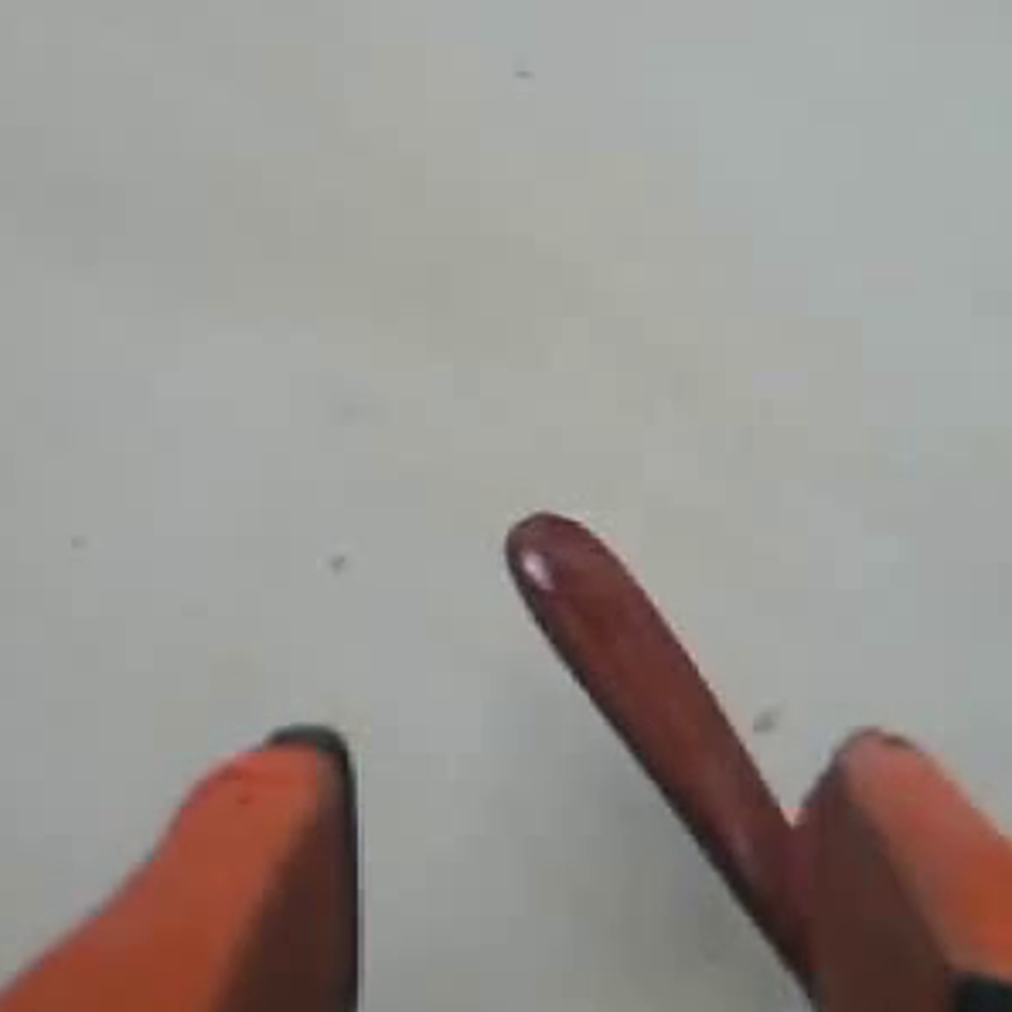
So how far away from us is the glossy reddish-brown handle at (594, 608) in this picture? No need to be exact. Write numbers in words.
Two hundred twenty millimetres
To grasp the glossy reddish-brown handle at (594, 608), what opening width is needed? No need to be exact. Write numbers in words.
Fourteen millimetres
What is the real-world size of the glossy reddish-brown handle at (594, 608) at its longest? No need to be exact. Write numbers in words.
Sixty-one millimetres
